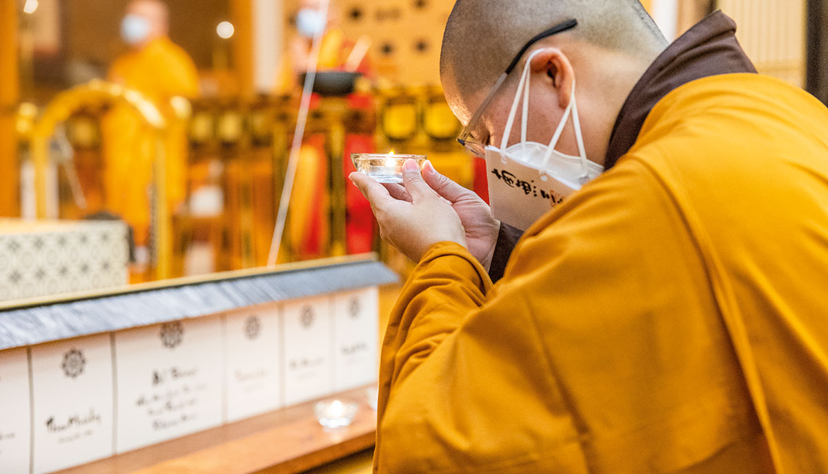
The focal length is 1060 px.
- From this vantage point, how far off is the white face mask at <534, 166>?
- About 0.855 m from the camera.
